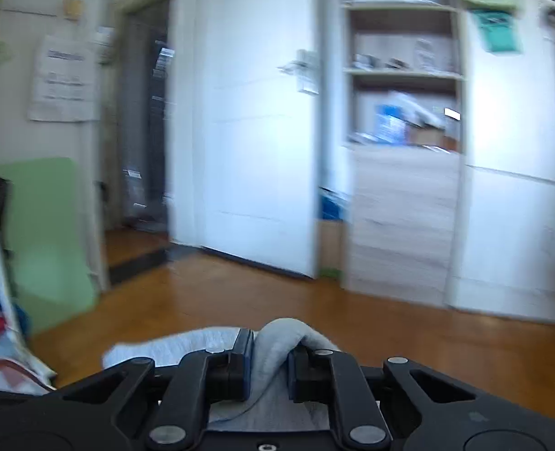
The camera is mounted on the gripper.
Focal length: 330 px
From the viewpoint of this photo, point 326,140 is 1.595m away.
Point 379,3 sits 1.252m from the camera.
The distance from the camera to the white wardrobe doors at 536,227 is 1.076m.
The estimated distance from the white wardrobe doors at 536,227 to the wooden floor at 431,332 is 0.642m.
